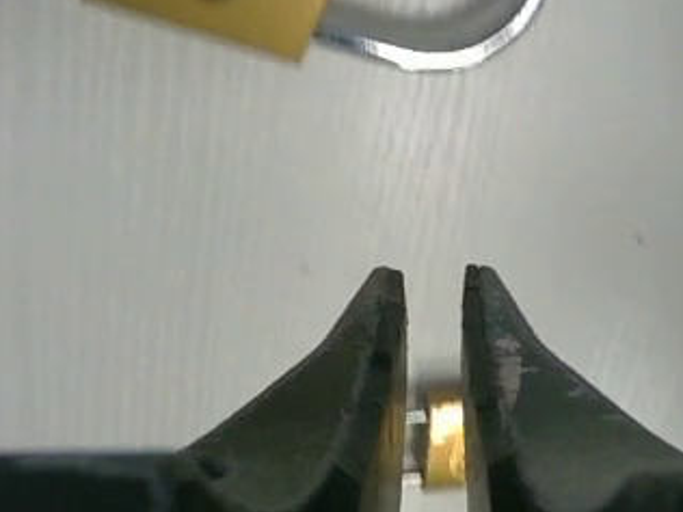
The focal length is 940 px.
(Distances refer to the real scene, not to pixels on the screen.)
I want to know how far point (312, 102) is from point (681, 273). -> 0.126 m.
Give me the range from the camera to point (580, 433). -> 0.084 m.
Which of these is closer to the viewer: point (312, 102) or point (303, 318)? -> Point (312, 102).
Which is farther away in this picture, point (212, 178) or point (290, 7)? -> Point (212, 178).
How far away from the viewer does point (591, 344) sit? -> 0.287 m.
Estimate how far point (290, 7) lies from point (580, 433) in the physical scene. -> 0.141 m.
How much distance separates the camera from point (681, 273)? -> 0.275 m.
